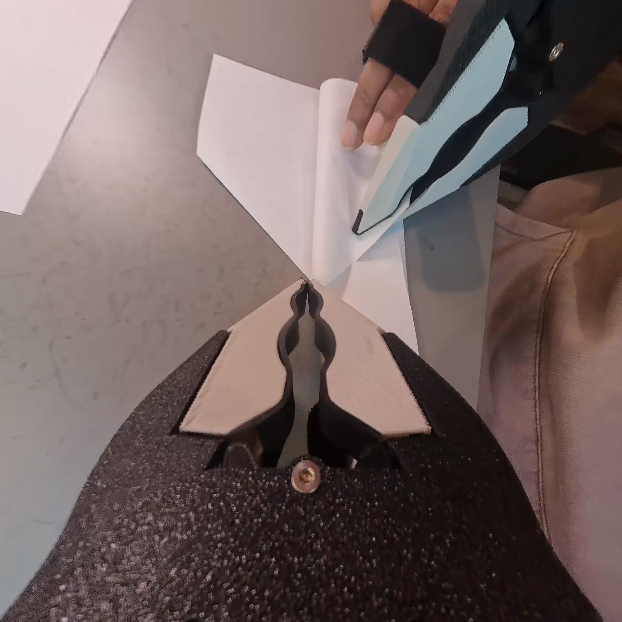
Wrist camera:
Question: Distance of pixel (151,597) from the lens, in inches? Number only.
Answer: 1.5

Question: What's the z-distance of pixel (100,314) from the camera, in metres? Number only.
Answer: 0.140

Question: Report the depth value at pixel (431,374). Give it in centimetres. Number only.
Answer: 8.0

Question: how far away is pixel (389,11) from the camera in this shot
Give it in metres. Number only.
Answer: 0.119

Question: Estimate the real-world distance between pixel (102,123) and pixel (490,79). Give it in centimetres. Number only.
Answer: 21.4

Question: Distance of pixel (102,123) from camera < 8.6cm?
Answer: no

